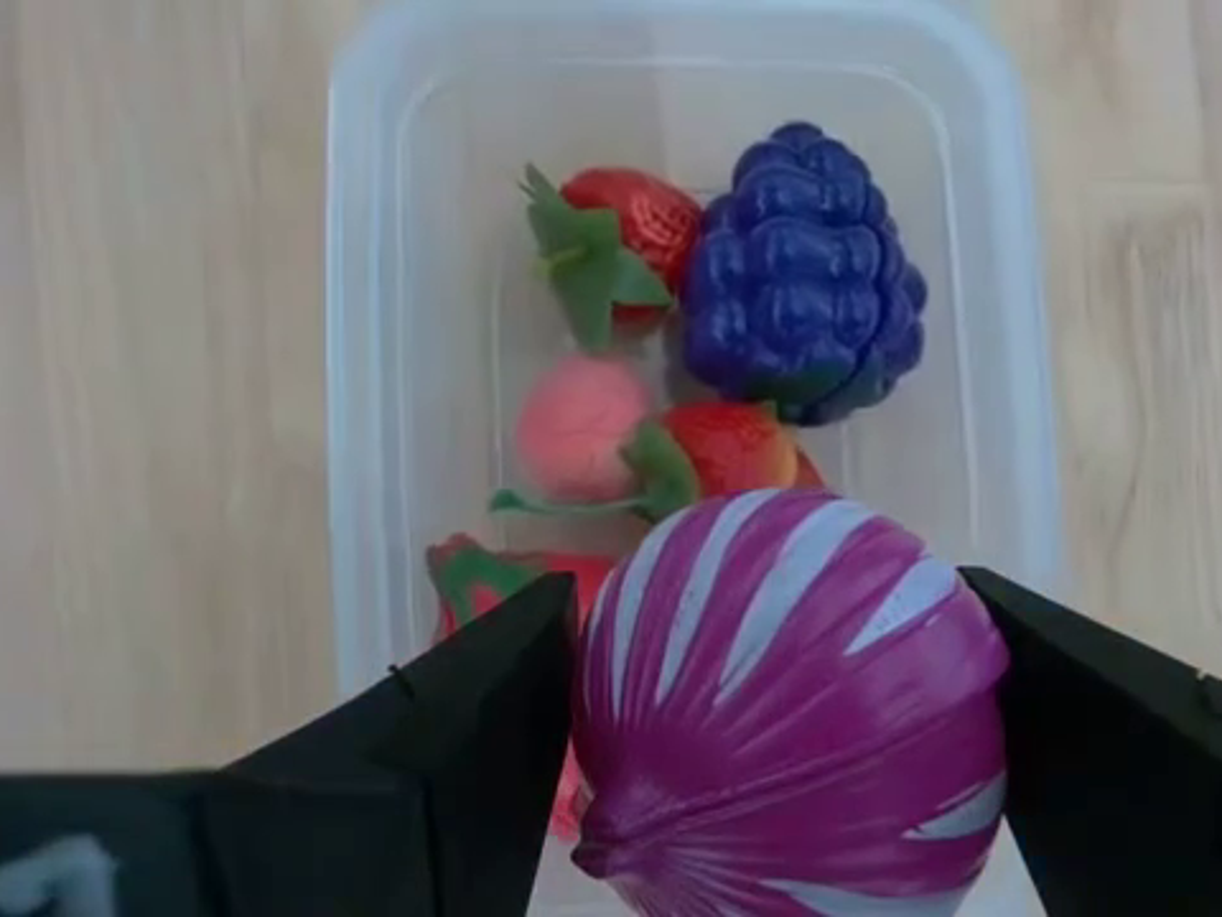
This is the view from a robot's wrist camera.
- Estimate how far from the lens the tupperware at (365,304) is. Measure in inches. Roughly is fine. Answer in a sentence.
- The range from the camera to the tupperware at (365,304) is 7 inches.
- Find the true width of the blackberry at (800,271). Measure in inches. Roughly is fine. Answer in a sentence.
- The blackberry at (800,271) has a width of 2 inches.
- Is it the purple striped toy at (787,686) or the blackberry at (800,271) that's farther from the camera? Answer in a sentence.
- Of the purple striped toy at (787,686) and the blackberry at (800,271), the one with the larger depth is the blackberry.
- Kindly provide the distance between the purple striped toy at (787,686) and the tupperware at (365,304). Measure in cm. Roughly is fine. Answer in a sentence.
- Between the purple striped toy at (787,686) and the tupperware at (365,304), the distance is 15 centimeters.
